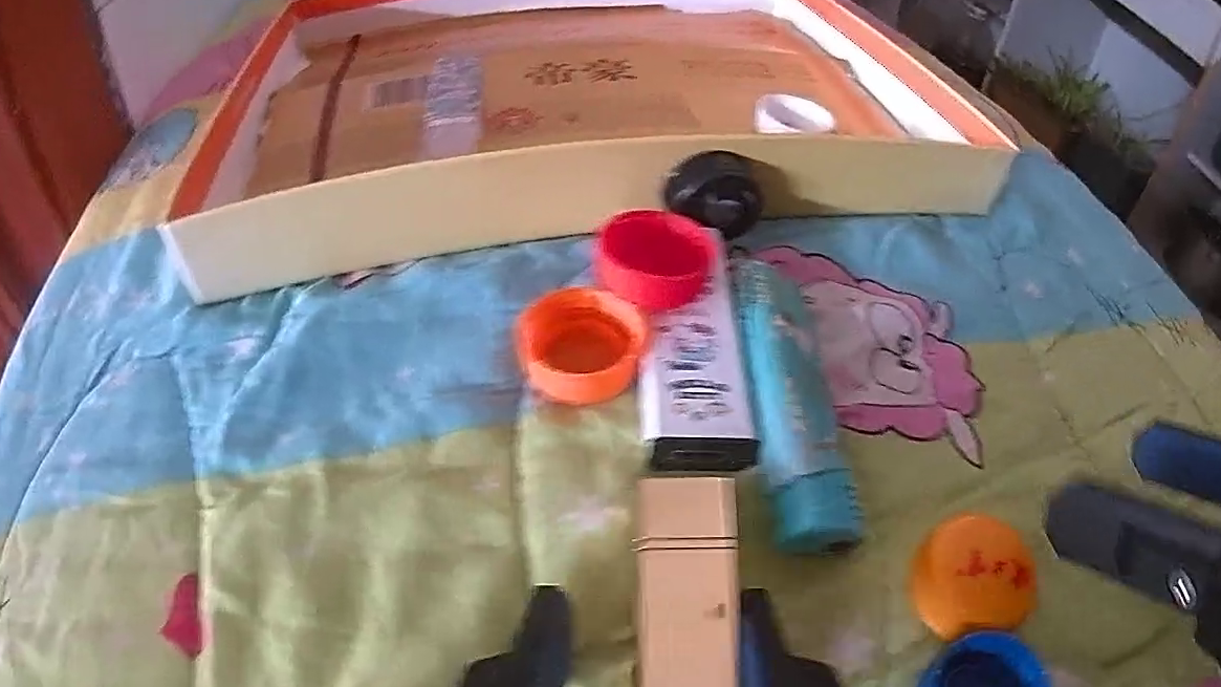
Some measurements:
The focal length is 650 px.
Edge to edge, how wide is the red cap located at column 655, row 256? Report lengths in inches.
1.3 inches
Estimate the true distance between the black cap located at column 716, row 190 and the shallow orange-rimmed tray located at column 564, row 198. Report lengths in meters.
0.044 meters
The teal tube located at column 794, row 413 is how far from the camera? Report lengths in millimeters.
144 millimeters
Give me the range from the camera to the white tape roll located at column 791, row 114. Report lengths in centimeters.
23.8 centimeters
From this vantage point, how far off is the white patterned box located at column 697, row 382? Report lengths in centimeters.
15.1 centimeters
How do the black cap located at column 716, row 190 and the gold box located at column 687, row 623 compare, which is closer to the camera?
The gold box
